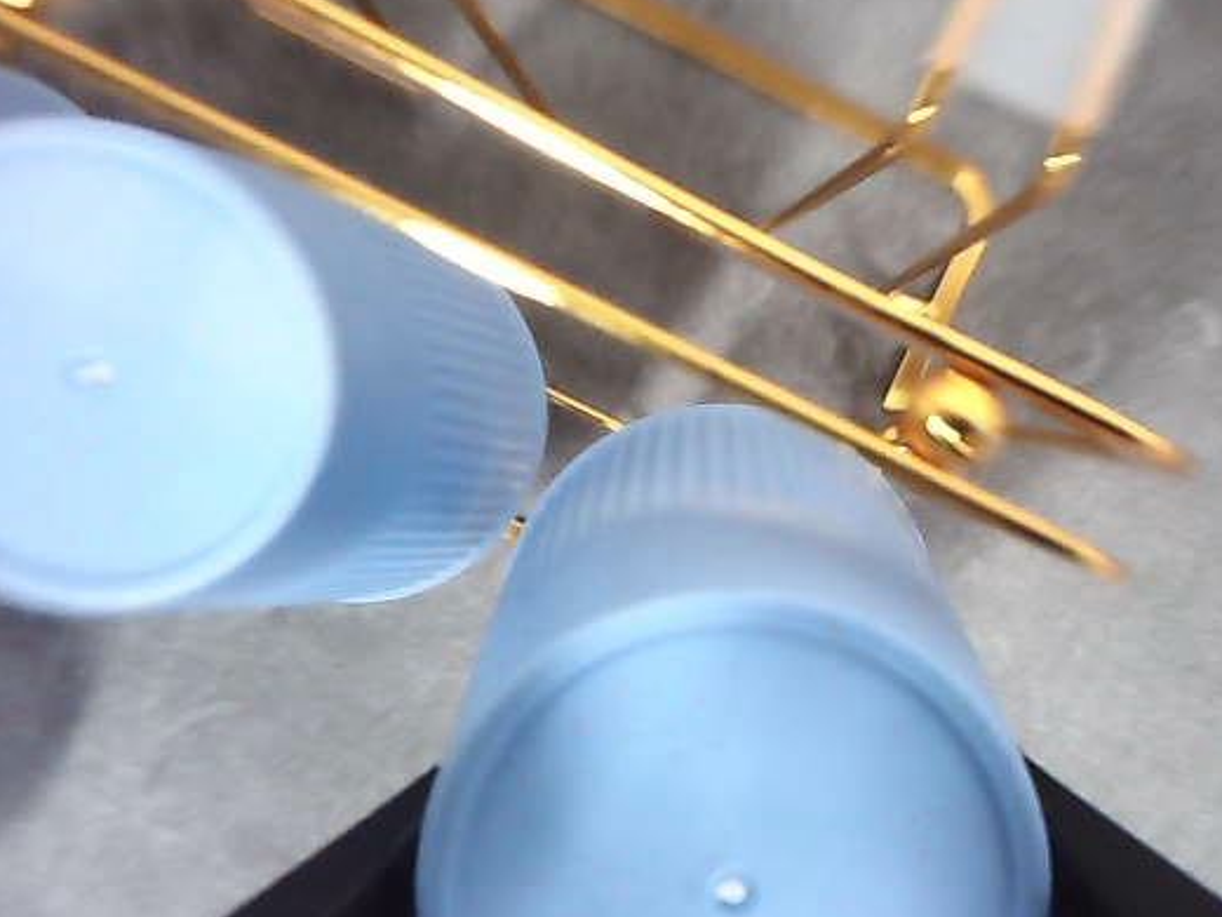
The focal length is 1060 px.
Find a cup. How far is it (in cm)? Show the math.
Pixel: (734, 859)
Endpoints: (450, 759), (1021, 759)
Size in the image = 1021 − 450 = 571 px
True size ≈ 4.9 cm
Depth = focal length × true size / size in the image = 1060 × 4.9 / 571 = 9.1 cm
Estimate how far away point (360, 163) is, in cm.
25.6
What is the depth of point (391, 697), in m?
0.279
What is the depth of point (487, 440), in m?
0.182
